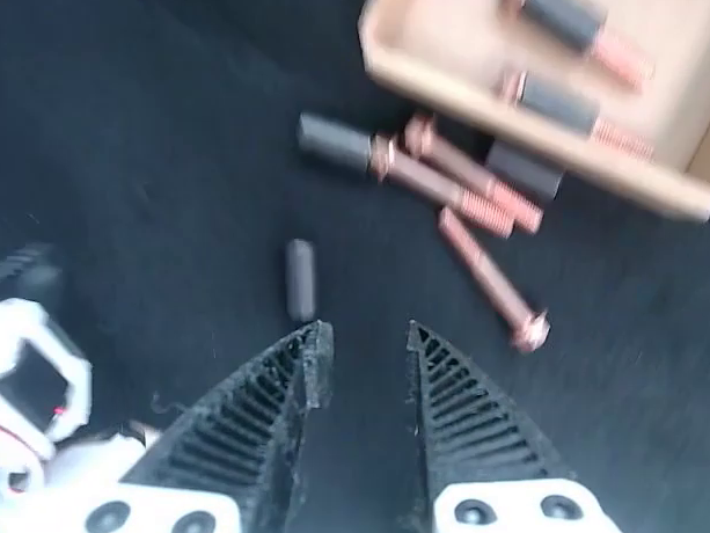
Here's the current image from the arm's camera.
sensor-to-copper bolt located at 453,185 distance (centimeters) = 24.4
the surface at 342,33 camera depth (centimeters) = 25.2
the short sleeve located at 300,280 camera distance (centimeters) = 26.3
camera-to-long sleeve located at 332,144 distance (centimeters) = 24.4
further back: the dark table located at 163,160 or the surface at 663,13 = dark table located at 163,160
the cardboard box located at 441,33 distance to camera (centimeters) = 24.3
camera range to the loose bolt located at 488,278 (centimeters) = 25.1
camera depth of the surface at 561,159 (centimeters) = 22.1
